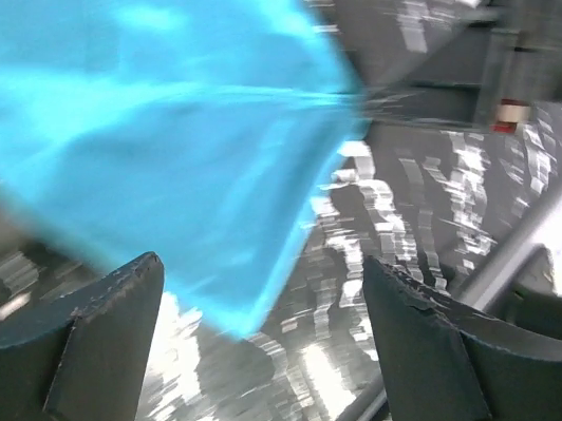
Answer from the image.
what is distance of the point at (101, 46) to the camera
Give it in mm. 204
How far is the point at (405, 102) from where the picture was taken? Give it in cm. 25.6
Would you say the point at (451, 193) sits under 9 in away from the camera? no
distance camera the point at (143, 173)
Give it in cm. 21.5
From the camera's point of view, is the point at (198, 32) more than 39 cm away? no
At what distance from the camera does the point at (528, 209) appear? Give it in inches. 19.3
